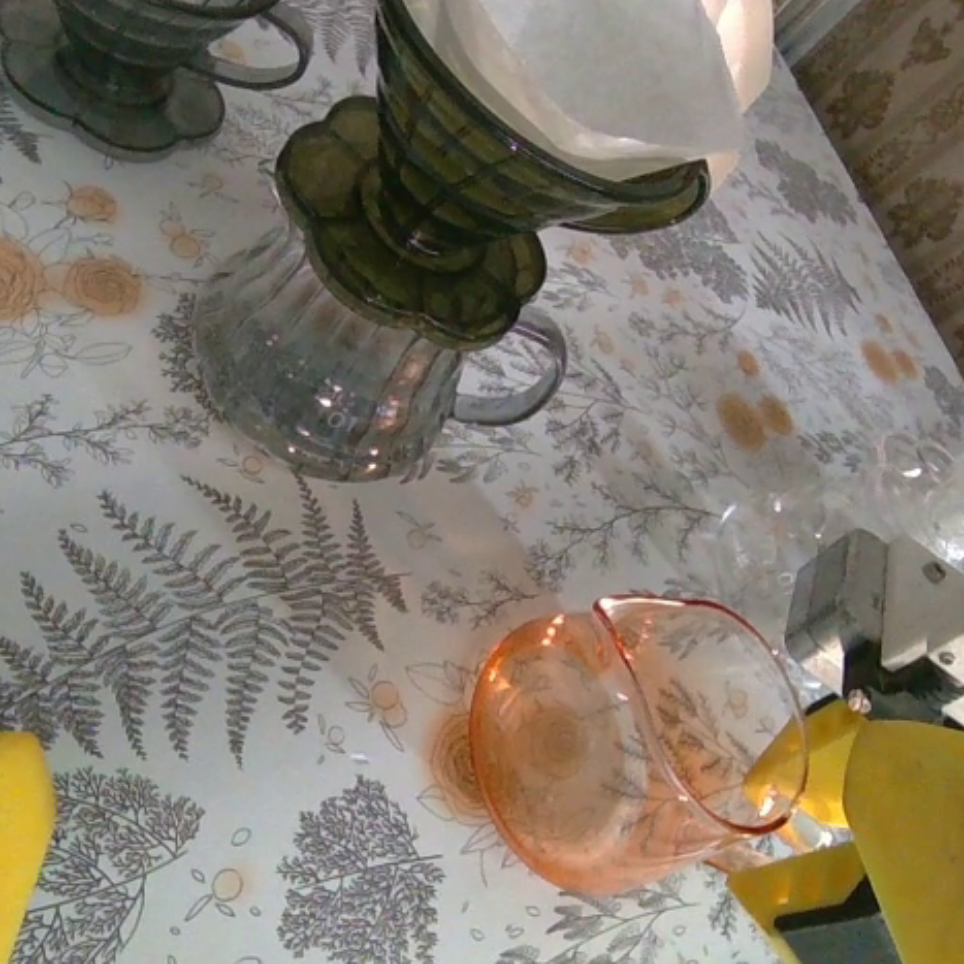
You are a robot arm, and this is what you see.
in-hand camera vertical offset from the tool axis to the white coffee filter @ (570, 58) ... 7.8 cm up.
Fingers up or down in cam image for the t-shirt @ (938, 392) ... No t-shirt visible.
